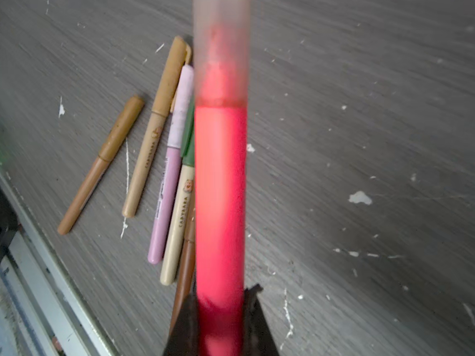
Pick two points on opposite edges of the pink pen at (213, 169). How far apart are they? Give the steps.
Actual size ≈ 1.3 cm
Opposite edges: (196, 169), (244, 169)
Size in the image = 244 - 196 = 48 px
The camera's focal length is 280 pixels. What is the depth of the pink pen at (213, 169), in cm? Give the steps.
Depth = focal length · actual size / size in the image = 280 · 1.3 / 48 = 7.6 cm
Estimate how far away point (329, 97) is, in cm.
16.9
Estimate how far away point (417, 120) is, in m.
0.15
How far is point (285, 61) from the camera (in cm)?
18.5
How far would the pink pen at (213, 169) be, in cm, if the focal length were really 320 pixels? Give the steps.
Depth = focal length · actual size / size in the image = 320 · 1.3 / 48 = 8.7 cm
